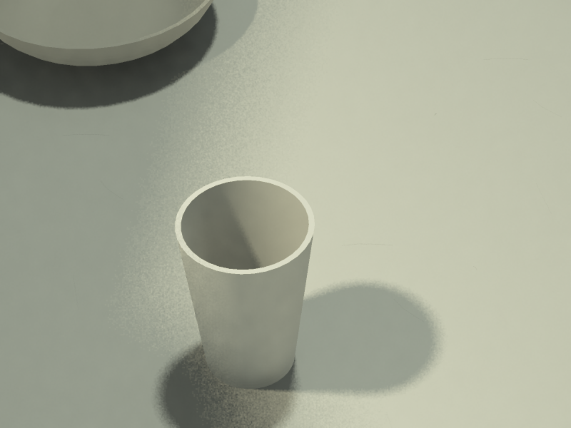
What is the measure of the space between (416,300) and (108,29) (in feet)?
1.08

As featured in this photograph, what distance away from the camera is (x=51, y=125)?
0.95 m

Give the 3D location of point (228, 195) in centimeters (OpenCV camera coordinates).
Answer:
(-3.1, -1.0, 75.9)

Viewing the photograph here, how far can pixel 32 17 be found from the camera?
1.03 m

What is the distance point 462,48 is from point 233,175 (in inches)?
8.06

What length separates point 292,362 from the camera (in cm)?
79.3

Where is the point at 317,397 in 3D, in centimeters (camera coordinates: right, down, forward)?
(1.8, 10.0, 78.0)

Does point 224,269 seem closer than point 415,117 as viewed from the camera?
Yes

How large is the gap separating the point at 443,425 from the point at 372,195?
7.21 inches

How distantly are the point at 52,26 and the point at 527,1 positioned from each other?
34.4 cm

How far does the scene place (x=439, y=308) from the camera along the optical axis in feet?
2.71

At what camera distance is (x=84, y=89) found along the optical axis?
974 millimetres

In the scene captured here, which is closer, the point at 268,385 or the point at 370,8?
the point at 268,385

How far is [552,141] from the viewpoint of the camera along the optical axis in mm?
931

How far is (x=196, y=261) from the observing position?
0.71 metres

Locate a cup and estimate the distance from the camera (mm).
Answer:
(246, 300), 723 mm

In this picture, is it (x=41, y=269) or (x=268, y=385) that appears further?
(x=41, y=269)

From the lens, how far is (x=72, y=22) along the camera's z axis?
1023mm
